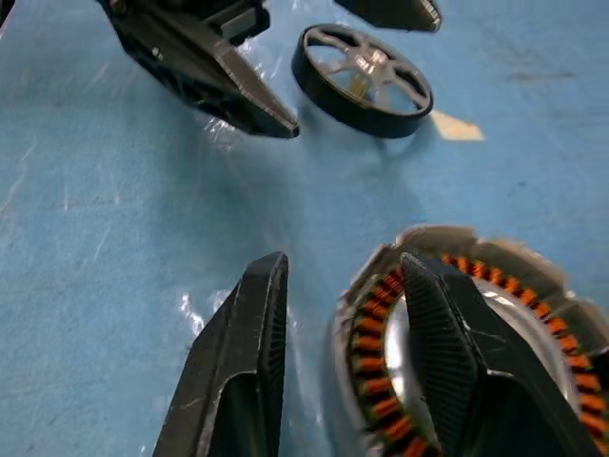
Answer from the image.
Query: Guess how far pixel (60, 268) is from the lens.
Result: 0.156 meters.
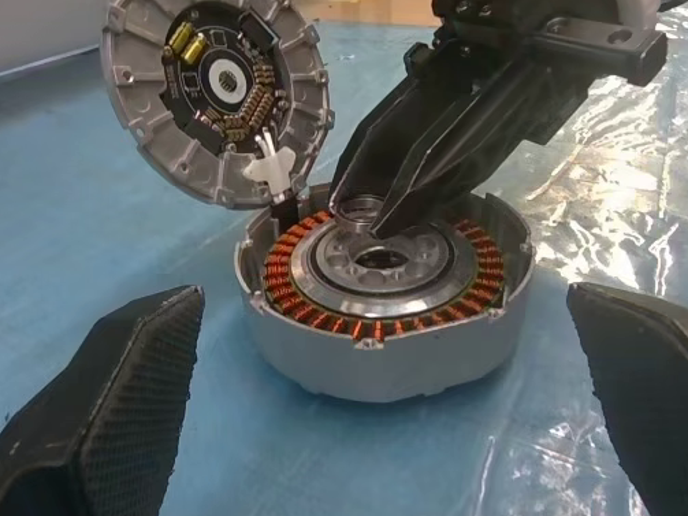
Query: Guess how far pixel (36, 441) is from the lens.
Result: 0.060 meters.
